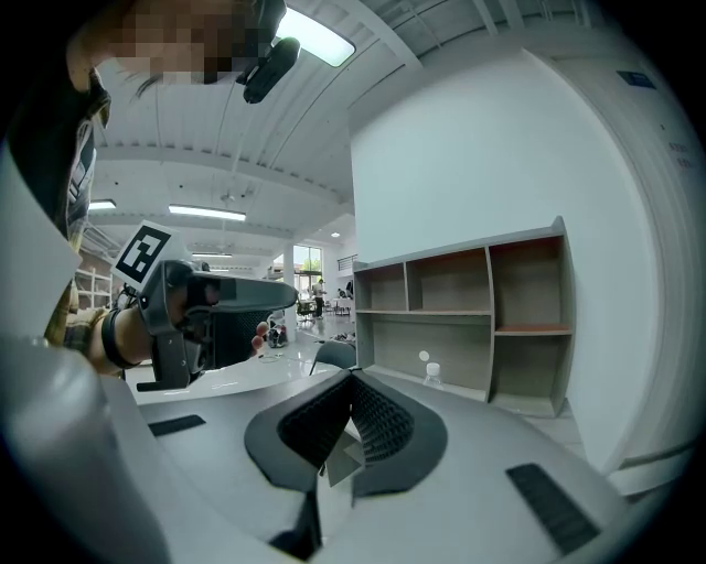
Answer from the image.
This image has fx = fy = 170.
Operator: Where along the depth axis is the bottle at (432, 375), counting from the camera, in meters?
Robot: The bottle at (432, 375) sits about 0.356 m away.
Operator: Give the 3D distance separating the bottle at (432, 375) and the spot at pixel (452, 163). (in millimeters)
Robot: approx 864 mm
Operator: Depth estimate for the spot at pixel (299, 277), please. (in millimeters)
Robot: Looks like 4180 mm.
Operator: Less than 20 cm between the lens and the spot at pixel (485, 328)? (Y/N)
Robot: N
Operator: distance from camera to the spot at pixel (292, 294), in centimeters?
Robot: It's roughly 17.0 cm from the lens.
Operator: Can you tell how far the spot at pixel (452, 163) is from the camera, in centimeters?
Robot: That's 59.6 cm.
